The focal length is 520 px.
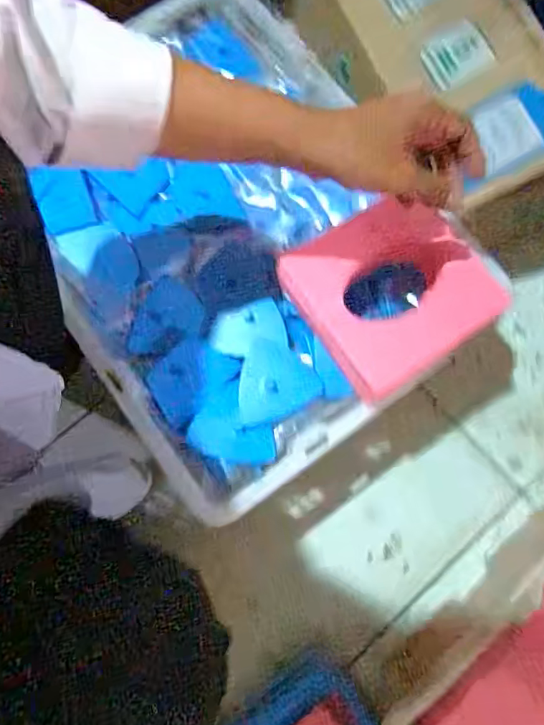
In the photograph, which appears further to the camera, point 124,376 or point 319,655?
point 319,655

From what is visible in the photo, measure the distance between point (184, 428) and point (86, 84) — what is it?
283mm

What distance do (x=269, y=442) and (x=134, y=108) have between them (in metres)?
0.288

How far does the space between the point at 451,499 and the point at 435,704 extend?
223mm

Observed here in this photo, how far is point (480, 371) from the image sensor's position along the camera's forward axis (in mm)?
606

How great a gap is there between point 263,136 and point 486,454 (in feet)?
1.470

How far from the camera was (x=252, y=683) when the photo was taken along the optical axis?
20.35 inches

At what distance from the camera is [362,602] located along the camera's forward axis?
1.814 feet

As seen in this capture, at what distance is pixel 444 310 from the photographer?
1.405 feet

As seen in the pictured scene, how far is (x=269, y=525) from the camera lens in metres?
0.578

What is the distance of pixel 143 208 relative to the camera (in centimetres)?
52.2

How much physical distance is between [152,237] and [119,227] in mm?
35

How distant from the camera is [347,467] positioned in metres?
0.596

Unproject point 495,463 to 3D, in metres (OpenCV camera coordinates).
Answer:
(0.256, 0.115, 0.592)

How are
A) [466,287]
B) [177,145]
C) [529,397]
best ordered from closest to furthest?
[177,145] → [466,287] → [529,397]

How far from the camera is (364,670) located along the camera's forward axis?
0.515 m

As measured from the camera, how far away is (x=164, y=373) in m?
0.479

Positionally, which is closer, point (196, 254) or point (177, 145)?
point (177, 145)

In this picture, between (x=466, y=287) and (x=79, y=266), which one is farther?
(x=79, y=266)

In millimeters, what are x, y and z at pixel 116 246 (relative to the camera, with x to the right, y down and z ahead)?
(-156, -116, 514)

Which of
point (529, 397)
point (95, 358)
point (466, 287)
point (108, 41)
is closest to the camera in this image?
point (108, 41)

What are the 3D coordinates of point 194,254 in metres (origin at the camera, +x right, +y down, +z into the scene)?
(-0.078, -0.108, 0.513)

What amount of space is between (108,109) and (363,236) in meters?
0.227
